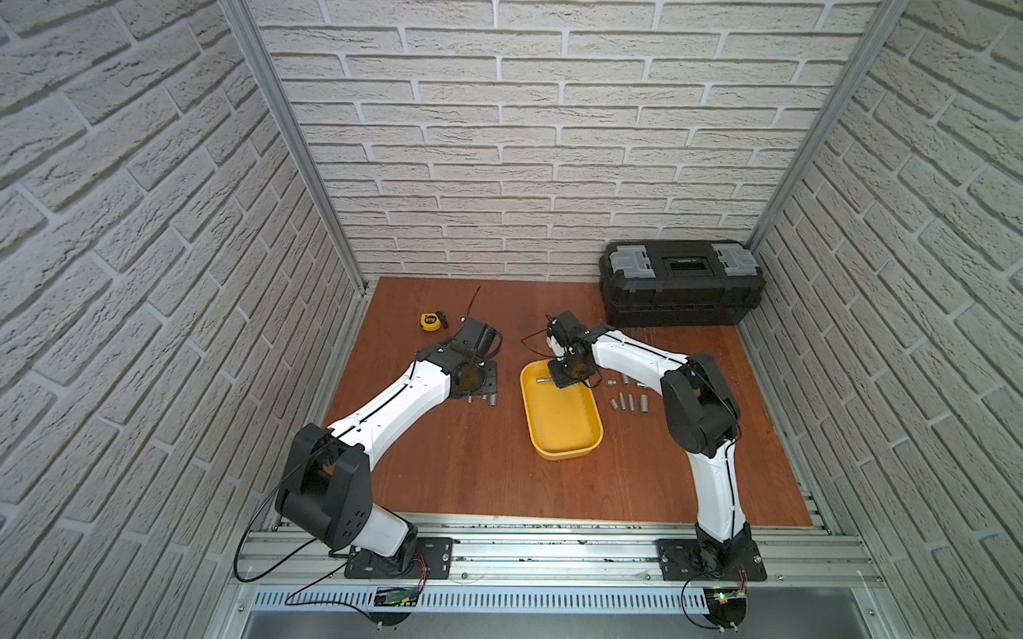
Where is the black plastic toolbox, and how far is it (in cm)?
(643, 283), 100.7 cm
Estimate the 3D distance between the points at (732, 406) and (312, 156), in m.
1.043
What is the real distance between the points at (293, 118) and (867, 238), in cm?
123.2
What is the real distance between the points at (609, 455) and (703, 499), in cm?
27.5
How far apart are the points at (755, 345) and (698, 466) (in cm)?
69.8
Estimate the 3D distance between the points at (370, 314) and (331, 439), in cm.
76.4
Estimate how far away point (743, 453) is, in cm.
90.1
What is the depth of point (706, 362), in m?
0.577
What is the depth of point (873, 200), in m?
0.750
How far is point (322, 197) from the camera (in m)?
0.999
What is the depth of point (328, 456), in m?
0.477
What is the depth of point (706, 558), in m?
0.671
